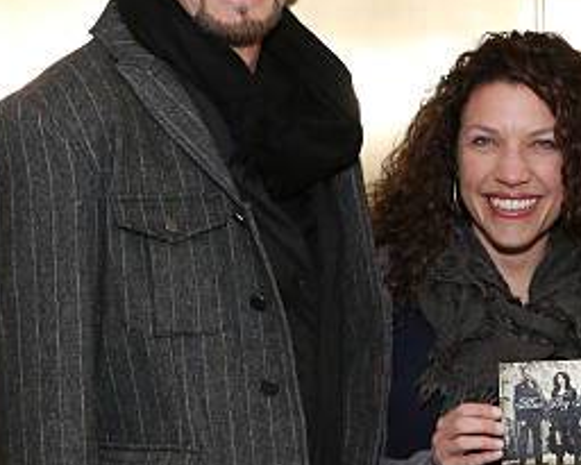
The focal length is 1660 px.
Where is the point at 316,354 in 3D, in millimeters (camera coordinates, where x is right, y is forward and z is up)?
(36, 2312, -170)

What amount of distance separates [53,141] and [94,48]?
0.21 m

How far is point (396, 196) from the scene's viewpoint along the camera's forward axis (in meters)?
2.56

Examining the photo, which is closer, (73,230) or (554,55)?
(73,230)

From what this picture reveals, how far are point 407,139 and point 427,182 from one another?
0.46 ft

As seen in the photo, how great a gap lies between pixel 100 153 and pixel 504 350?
2.16 feet

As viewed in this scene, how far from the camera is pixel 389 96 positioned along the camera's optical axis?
3151 mm

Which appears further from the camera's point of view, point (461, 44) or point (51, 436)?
point (461, 44)

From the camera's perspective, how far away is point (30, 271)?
2.07 meters

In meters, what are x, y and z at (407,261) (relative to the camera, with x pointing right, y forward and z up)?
(0.17, 2.49, -0.04)

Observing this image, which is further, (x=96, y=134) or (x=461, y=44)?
(x=461, y=44)

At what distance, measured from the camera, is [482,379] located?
7.81 ft

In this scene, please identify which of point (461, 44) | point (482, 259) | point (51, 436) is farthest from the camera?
point (461, 44)

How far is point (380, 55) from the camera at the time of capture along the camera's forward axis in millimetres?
3139

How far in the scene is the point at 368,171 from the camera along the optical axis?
318 centimetres

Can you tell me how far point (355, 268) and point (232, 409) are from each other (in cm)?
35

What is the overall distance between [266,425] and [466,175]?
1.76 ft

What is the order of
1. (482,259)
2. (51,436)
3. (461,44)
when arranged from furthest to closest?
(461,44), (482,259), (51,436)

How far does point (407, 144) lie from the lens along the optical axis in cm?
261

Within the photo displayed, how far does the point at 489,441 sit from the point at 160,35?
27.9 inches

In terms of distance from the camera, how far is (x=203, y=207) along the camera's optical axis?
2191 millimetres

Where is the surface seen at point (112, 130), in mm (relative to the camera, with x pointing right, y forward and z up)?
(-225, 2155, 129)

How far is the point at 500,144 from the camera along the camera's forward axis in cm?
246
